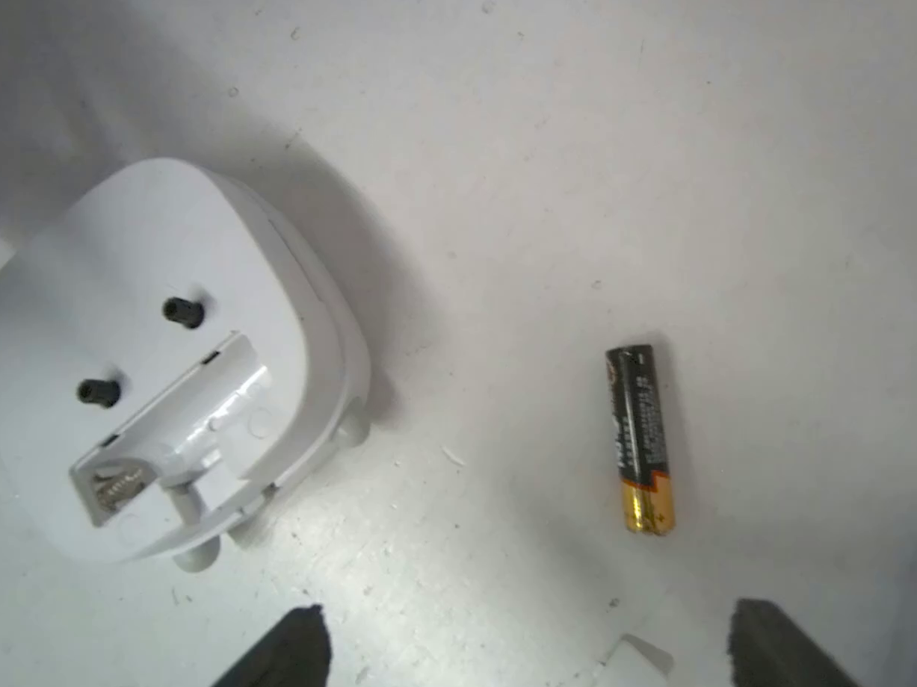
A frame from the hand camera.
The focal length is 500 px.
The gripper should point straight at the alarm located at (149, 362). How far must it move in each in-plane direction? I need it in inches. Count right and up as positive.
-3.6, 0.8
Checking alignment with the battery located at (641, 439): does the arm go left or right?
right
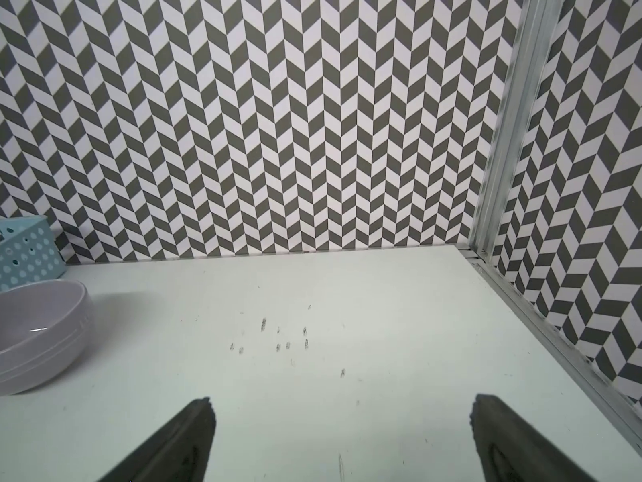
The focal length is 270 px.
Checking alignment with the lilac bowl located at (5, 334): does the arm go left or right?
left
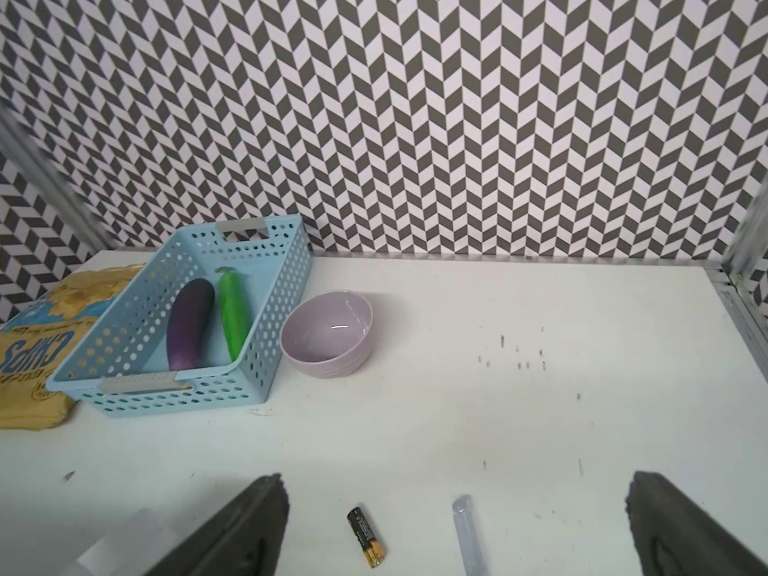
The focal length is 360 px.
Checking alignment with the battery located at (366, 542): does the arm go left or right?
left
